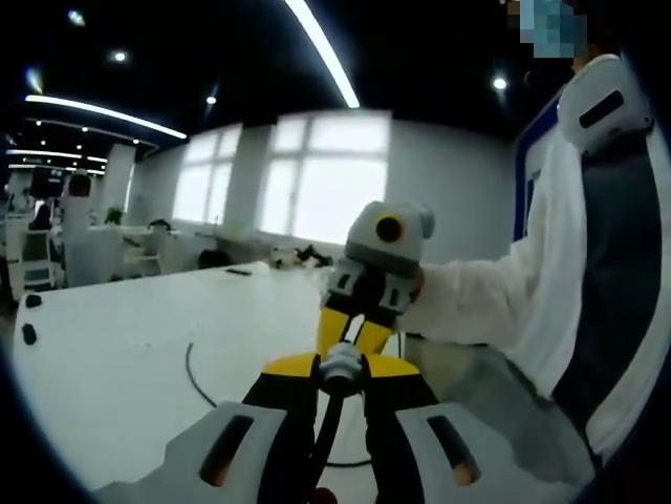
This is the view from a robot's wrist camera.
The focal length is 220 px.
Relative to the camera, the spot at pixel column 150, row 232 sits at a depth of 2.27 m.
Relative to the camera, the spot at pixel column 317, row 141 sits at a depth of 2.63 m.
Relative to the camera, the spot at pixel column 277, row 287 sits at a depth of 1.18 m.
Relative to the camera, the spot at pixel column 300, row 204 sits at a depth of 2.73 m.
Relative to the camera, the spot at pixel column 407, row 256 sits at a depth of 0.21 m.
Relative to the camera, the spot at pixel column 323, row 163 sits at a depth of 2.63 m.
The distance of the spot at pixel column 150, row 232 from the spot at pixel column 242, row 291 is about 2.56 m.
